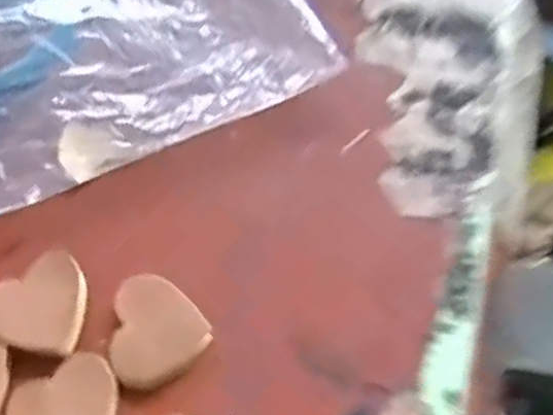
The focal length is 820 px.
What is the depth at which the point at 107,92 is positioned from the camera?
0.29 metres

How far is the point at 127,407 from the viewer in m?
0.25

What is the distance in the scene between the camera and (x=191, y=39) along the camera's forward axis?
0.29 meters

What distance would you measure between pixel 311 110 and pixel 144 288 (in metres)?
0.09

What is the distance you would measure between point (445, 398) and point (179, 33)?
153mm

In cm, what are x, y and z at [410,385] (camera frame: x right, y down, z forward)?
(4.2, 5.6, 25.7)

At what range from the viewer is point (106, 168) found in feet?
0.91

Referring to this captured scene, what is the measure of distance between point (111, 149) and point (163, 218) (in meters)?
0.03

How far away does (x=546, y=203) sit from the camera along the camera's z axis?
3.295ft

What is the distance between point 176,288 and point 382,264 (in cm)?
6.9

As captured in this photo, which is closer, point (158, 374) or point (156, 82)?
point (158, 374)

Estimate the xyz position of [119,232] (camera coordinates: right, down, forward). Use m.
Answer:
(-0.052, 0.008, 0.271)

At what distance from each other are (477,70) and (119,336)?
0.521 ft

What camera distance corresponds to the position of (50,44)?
0.29 metres

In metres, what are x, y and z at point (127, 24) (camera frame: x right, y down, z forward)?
(-0.054, -0.066, 0.295)

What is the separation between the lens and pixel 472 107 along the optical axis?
29.6 centimetres

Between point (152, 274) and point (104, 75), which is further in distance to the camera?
point (104, 75)

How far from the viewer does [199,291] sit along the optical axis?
266mm

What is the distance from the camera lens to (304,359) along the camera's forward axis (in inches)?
10.27
